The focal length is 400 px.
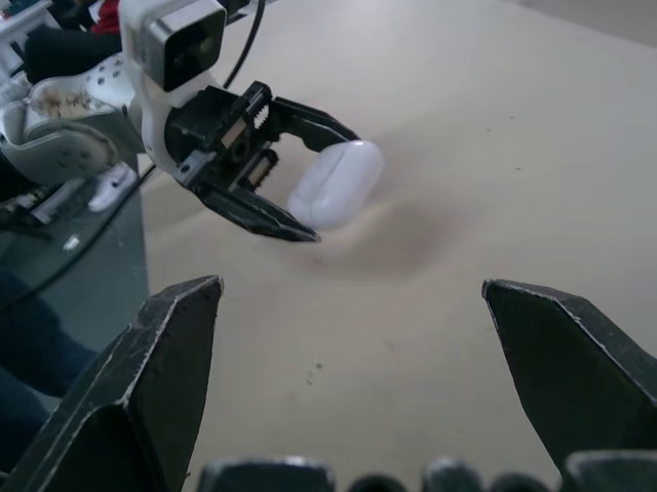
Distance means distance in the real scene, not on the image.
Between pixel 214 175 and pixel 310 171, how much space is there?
0.199ft

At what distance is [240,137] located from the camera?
0.23m

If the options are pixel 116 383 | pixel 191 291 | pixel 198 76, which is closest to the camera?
pixel 116 383

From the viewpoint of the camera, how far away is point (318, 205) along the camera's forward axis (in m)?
0.18

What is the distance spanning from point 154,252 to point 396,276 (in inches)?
7.38

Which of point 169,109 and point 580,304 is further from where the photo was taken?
point 169,109

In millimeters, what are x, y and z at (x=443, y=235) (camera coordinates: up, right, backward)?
(7, 61, -213)

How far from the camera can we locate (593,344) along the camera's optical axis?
0.213ft

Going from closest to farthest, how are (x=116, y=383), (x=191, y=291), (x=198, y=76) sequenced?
(x=116, y=383) → (x=191, y=291) → (x=198, y=76)

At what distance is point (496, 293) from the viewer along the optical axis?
0.10 m

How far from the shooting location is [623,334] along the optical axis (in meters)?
0.07

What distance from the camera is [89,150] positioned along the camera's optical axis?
27.9cm

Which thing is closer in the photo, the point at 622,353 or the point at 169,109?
the point at 622,353

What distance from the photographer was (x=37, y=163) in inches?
10.95

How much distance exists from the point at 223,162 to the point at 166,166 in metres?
0.04

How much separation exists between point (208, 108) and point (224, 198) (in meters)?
0.05

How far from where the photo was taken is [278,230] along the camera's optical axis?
0.20 metres

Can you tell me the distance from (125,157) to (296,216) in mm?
187

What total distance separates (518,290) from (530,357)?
0.046ft

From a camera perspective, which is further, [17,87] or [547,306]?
[17,87]

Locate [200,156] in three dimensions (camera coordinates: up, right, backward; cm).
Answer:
(4.9, -6.9, -21.4)

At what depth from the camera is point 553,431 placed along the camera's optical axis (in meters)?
0.08

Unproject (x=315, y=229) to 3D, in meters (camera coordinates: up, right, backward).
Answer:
(0.009, -0.006, -0.191)
